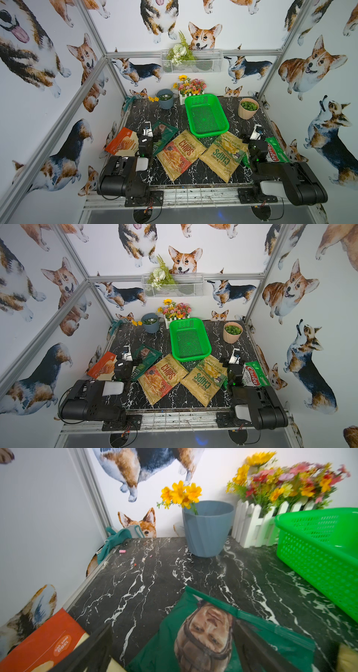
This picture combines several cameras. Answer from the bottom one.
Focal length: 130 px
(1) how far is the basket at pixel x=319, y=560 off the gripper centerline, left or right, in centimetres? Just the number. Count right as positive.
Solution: +26.9
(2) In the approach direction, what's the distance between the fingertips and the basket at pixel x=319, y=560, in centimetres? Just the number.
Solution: 14.3
